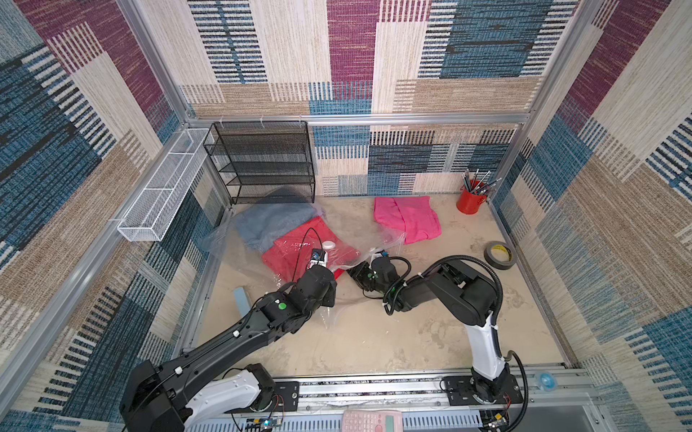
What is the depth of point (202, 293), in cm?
100.9
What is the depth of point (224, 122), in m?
0.934
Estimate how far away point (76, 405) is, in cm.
56.3
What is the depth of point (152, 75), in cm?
80.5
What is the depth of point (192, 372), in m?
0.425
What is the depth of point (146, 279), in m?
0.765
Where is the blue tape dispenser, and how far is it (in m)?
(548, 381), 0.771 m
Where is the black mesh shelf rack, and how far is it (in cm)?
(257, 161), 111.5 cm
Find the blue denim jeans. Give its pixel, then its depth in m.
(260, 224), 1.050 m
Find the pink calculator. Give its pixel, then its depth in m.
(354, 420), 0.702 m
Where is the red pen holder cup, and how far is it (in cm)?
(473, 193), 107.3 cm
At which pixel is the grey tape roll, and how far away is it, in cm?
(499, 251), 103.4 cm
